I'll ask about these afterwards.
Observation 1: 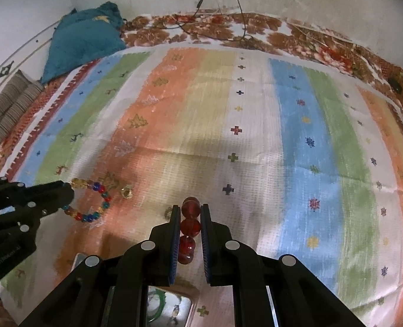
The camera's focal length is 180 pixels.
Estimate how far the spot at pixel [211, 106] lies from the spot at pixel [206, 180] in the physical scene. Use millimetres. 164
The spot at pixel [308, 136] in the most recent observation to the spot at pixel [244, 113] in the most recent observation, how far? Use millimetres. 132
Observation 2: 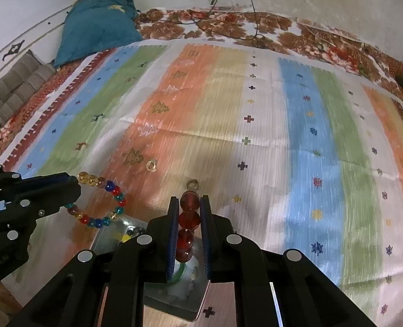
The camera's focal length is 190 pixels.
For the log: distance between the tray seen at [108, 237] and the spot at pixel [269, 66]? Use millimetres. 571
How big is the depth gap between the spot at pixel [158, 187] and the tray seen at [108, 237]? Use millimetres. 86
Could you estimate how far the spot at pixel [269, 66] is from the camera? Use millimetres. 493
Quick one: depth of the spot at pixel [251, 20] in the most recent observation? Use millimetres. 658
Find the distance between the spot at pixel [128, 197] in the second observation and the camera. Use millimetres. 288
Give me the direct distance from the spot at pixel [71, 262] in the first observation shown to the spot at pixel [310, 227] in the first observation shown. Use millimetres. 358
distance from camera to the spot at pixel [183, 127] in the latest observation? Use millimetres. 370
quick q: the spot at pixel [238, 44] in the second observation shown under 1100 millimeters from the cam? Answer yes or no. yes
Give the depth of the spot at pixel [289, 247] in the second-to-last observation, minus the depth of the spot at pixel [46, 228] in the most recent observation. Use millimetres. -39
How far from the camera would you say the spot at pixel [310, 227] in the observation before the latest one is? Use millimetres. 216
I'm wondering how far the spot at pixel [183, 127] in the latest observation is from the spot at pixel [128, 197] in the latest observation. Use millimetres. 170
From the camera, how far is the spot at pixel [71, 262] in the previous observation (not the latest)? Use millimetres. 191
